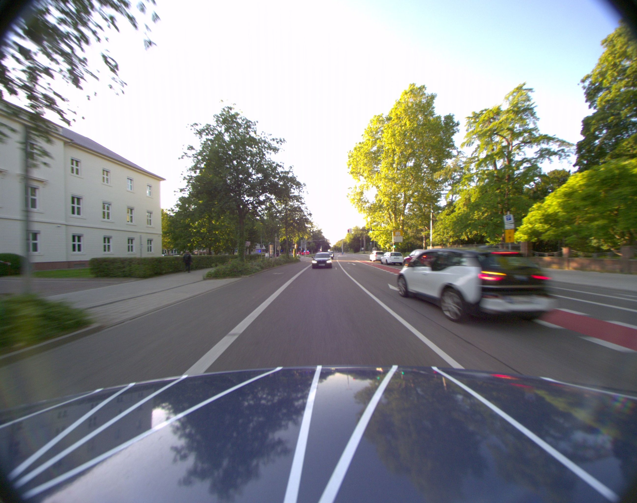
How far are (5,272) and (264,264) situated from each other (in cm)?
1693

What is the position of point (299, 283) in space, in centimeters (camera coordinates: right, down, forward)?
(-109, 156, 1187)

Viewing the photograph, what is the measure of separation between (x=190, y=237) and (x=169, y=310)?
22.8 m

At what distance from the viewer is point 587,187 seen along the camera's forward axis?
12.5 metres

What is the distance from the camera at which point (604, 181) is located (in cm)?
1190

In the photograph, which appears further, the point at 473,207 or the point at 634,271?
the point at 473,207

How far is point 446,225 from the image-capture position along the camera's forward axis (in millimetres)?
28690

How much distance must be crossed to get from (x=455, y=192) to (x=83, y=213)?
1870 inches

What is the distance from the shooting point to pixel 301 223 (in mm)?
30945

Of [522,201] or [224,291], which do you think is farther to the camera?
[522,201]

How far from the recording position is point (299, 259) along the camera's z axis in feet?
129

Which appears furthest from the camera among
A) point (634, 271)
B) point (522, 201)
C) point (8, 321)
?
point (522, 201)

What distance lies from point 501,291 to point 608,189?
1550 centimetres

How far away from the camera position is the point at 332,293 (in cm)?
877

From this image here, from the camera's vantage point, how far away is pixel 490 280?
12.4 ft

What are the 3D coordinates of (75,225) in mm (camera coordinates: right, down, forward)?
(-25662, -3023, 23459)

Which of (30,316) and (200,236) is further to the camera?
(200,236)

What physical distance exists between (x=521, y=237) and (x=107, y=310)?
78.3 feet

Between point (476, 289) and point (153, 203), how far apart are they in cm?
4124

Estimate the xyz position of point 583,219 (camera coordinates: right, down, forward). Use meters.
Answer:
(15.65, -2.03, 13.25)

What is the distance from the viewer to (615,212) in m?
13.6

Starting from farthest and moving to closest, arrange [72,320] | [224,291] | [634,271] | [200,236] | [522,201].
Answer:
1. [200,236]
2. [522,201]
3. [634,271]
4. [224,291]
5. [72,320]

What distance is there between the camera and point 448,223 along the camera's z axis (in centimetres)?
2831
